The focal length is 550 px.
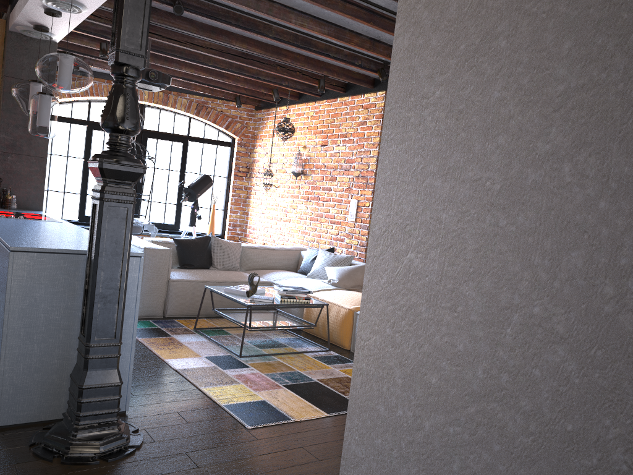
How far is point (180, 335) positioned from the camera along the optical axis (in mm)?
4487

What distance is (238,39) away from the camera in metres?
5.21

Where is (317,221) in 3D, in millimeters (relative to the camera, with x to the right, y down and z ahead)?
(12, -257, 7057)

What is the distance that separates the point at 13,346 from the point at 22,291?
0.84 ft

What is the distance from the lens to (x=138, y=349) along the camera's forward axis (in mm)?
3987

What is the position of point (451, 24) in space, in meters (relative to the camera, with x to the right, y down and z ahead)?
(0.18, -0.29, 0.74)

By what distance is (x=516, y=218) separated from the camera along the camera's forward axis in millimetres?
638

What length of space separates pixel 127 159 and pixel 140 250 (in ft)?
9.14

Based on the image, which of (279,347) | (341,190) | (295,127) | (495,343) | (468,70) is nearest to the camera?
(495,343)

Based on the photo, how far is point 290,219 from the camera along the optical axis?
7.56 m

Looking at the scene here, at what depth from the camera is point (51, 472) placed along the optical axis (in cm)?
219

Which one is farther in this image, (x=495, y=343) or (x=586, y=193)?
(x=495, y=343)

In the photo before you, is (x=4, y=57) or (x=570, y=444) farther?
(x=4, y=57)

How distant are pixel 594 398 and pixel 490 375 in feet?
0.41

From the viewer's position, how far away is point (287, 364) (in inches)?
159

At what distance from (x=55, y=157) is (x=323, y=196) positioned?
132ft

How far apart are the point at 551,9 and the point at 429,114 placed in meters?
0.20

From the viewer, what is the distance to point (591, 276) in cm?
56

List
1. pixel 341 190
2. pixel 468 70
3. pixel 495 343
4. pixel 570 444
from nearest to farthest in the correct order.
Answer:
pixel 570 444 → pixel 495 343 → pixel 468 70 → pixel 341 190

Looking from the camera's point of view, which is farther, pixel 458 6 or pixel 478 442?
pixel 458 6

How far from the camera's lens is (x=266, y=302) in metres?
4.21

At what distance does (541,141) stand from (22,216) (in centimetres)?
417

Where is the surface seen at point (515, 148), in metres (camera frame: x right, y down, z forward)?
(0.23, -0.11, 0.64)
